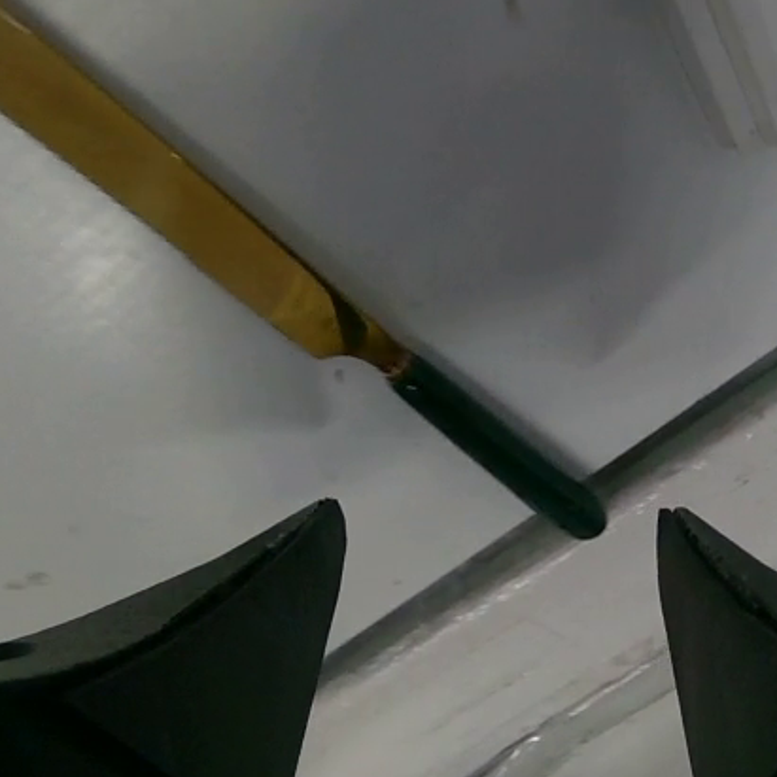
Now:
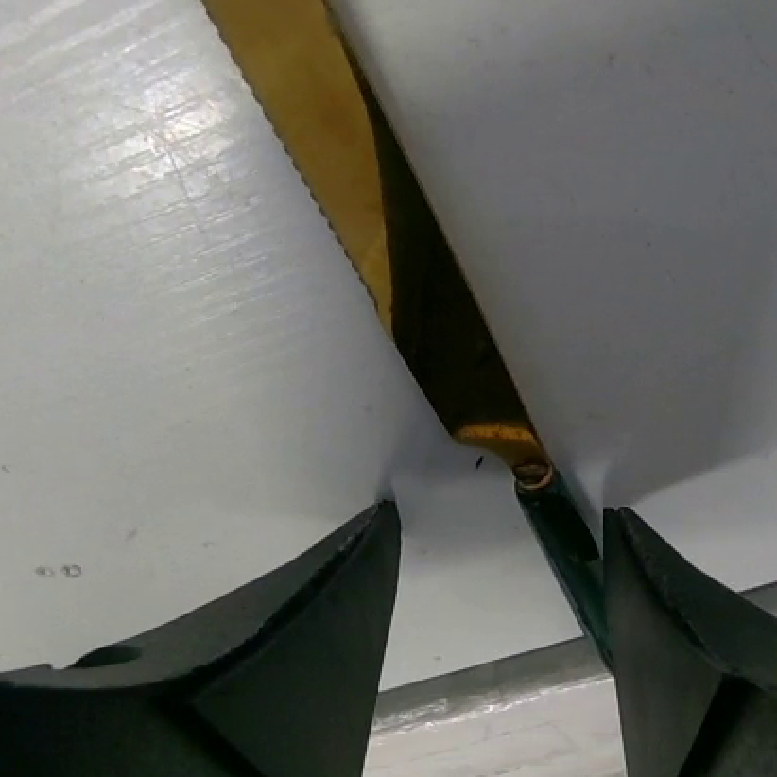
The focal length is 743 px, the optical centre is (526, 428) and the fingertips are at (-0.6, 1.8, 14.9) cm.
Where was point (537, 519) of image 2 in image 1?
[420, 407]
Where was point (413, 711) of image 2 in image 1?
[399, 641]
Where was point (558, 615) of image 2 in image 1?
[499, 500]
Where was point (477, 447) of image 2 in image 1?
[336, 357]
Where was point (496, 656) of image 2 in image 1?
[456, 563]
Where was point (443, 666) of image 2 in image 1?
[408, 588]
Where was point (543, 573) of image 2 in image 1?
[465, 462]
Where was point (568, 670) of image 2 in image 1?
[523, 559]
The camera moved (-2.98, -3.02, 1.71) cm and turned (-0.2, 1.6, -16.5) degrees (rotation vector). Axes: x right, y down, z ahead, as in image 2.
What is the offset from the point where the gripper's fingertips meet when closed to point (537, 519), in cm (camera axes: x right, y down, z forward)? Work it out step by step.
Same point in image 1: (420, 407)
Lens distortion: small
With the camera's turn undone = (420, 407) rotated by (0.2, -1.6, 16.5) degrees = (410, 372)
Disparity in y = 372 - 519 = -147 px
Pixels from centre = 372 - 428 = -56 px
Depth = (focal length * move down - pixels from centre * move ahead) / disparity = (743 * (-3.02) - (-56) * 1.71) / (-147) = (-2243.86 - (-95.76)) / (-147) = -2148.1 / (-147) = 14.6 cm
Right of the camera = (x - centre x) * depth / focal length = (537 - 526) * 14.6 / 743 = 0.2 cm
Down from the camera = (y - centre y) * depth / focal length = (519 - 428) * 14.6 / 743 = 1.8 cm
Offset = (right, down, depth) - fingertips = (0.2, 1.8, 14.6) - (-0.6, 1.8, 14.9) = (0.8, 0.0, -0.3) cm
Between the fingers? yes
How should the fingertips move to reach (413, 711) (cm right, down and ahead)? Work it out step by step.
Same point in image 1: (399, 641)
Lens distortion: small
With the camera's turn undone = (399, 641) rotated by (0.2, -1.6, 16.5) degrees = (323, 592)
Disparity in y = 592 - 711 = -119 px
Pixels from centre = 592 - 428 = 164 px
Depth = (focal length * move down - pixels from centre * move ahead) / disparity = (743 * (-3.02) - 164 * 1.71) / (-119) = (-2243.86 - 280.44) / (-119) = -2524.3 / (-119) = 21.2 cm
Right of the camera = (x - centre x) * depth / focal length = (413 - 526) * 21.2 / 743 = -3.2 cm
Down from the camera = (y - centre y) * depth / focal length = (711 - 428) * 21.2 / 743 = 8.1 cm
Offset = (right, down, depth) - fingertips = (-3.2, 8.1, 21.2) - (-0.6, 1.8, 14.9) = (-2.6, 6.3, 6.3) cm
Between the fingers? no
